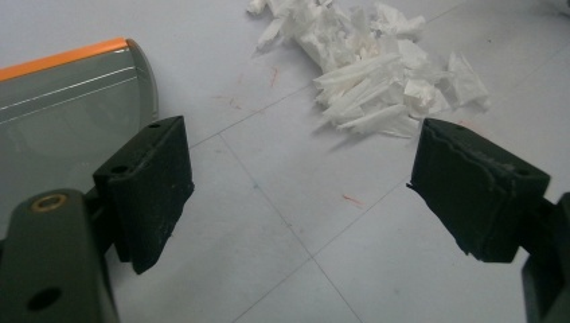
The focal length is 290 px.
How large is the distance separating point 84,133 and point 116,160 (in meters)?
0.116

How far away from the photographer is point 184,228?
14.8 cm

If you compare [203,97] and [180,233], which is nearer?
[180,233]

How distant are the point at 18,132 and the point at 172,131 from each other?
5.16 inches

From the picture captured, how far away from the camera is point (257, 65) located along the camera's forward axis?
209 mm

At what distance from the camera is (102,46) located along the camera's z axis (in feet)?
0.637

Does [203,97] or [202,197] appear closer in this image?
[202,197]

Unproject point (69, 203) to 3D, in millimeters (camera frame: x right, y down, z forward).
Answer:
(-49, 10, 66)

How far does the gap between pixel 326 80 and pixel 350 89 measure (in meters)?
0.017

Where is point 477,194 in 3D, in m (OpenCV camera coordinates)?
(0.050, 0.009, 0.075)

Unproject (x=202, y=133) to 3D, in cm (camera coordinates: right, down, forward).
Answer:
(-4.9, -1.6, 17.5)

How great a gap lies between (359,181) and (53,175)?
16.8cm

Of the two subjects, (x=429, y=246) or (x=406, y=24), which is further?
(x=406, y=24)

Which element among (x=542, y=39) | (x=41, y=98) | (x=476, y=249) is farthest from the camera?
(x=542, y=39)

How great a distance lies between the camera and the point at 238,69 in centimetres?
20.4

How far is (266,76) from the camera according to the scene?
0.205 m

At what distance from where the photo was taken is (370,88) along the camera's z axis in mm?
188

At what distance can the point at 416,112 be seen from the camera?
196 millimetres

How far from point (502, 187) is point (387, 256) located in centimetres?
9.6

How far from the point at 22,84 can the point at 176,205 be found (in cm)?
16.1

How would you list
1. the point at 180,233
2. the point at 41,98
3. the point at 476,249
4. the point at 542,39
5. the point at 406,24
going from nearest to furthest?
1. the point at 476,249
2. the point at 180,233
3. the point at 41,98
4. the point at 406,24
5. the point at 542,39

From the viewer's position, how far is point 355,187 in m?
0.171

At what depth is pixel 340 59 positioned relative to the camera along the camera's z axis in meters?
0.191
